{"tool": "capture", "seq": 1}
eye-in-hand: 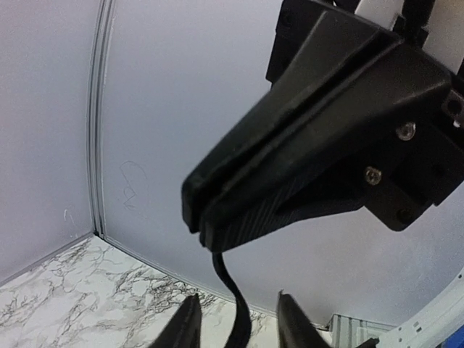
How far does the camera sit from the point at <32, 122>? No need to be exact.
42 centimetres

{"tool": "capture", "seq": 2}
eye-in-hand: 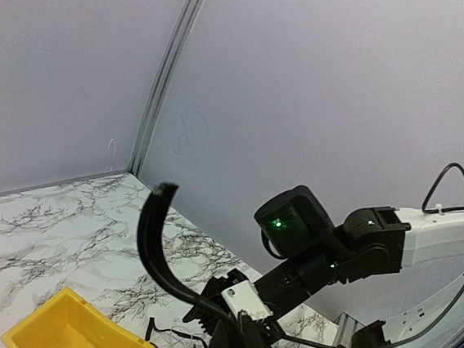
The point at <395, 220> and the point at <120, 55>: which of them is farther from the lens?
The point at <120, 55>

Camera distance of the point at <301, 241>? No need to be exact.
29 centimetres

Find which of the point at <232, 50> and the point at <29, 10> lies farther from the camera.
The point at <232, 50>

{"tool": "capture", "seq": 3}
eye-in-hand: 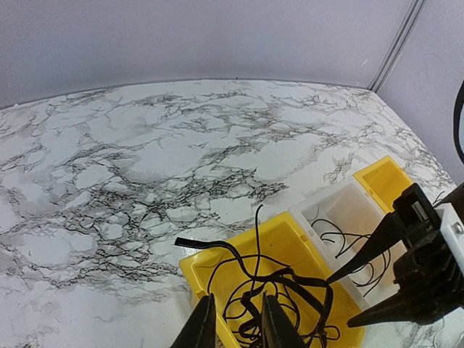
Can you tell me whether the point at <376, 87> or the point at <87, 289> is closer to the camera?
The point at <87, 289>

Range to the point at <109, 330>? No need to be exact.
20 centimetres

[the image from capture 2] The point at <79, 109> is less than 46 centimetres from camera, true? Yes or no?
No

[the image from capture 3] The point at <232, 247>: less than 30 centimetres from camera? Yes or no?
Yes

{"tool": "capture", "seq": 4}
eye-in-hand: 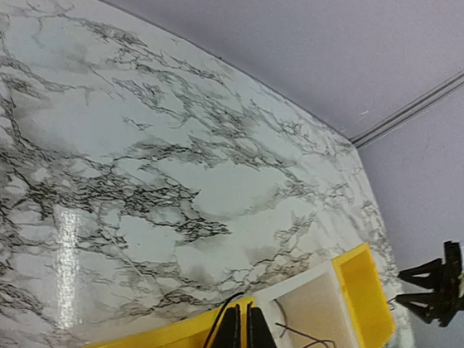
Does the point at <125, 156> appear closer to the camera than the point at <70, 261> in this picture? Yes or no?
No

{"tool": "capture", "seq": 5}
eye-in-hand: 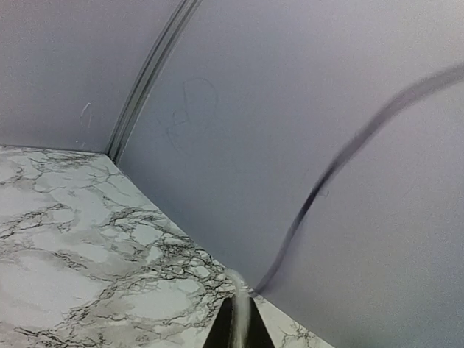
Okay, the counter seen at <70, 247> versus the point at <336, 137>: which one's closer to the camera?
The counter seen at <70, 247>

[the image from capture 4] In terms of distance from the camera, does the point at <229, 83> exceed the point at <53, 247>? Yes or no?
Yes

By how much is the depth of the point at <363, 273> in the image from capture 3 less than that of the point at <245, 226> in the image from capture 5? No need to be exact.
13 centimetres

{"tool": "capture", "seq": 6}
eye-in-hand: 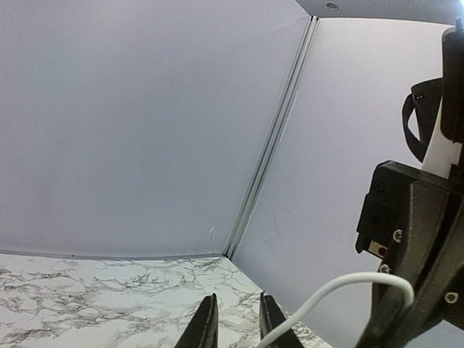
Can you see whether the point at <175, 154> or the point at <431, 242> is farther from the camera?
The point at <175, 154>

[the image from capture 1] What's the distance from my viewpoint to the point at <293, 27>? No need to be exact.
8 centimetres

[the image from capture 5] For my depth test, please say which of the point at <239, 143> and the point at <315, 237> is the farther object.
The point at <239, 143>

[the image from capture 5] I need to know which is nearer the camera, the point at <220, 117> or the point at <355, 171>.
The point at <355, 171>

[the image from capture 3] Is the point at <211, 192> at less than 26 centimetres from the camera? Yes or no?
No

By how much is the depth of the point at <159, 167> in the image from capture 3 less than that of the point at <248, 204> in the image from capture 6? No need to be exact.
50 centimetres

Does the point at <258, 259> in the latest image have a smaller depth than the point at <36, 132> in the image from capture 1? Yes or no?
No

